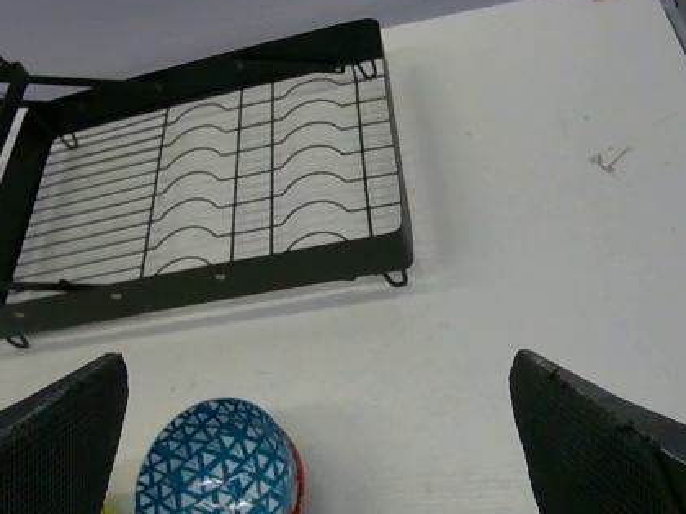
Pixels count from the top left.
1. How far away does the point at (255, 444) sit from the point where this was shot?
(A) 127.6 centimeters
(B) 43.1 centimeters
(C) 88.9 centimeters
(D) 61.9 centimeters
B
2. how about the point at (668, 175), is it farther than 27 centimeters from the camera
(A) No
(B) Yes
B
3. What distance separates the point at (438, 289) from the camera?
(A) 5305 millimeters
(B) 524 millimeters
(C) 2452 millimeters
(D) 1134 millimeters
B
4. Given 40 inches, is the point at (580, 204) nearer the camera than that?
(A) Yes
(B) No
A
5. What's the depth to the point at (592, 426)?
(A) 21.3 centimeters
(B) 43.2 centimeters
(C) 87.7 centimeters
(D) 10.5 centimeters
D
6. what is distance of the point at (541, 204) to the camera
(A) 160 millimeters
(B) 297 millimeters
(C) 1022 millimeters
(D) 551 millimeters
D
